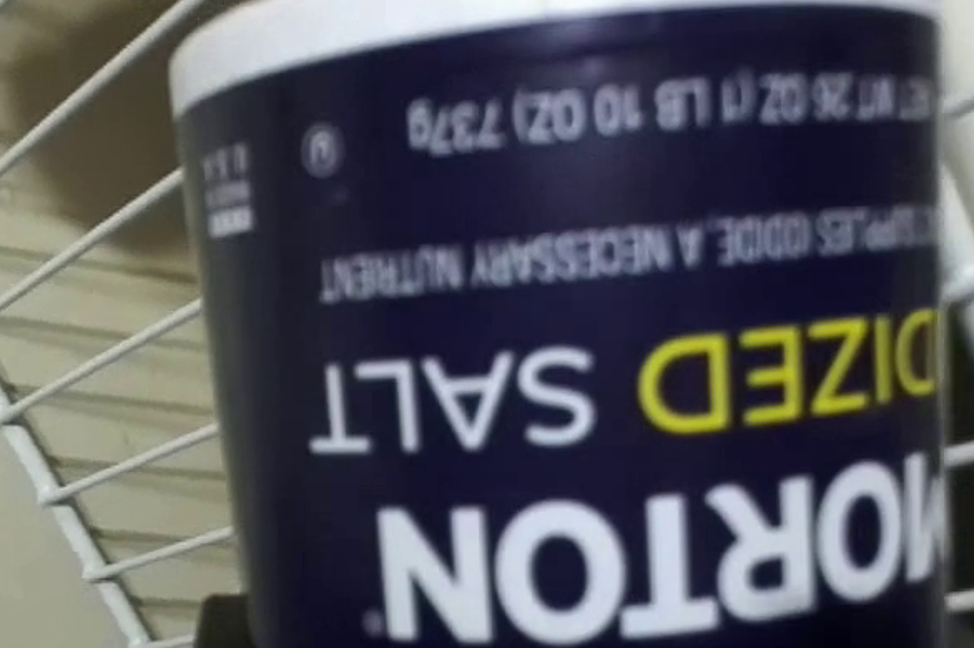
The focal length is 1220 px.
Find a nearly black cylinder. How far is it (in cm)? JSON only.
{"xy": [565, 147], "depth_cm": 10.3}
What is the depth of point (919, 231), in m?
0.12
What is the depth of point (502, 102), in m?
0.10
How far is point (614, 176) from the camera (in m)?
0.10
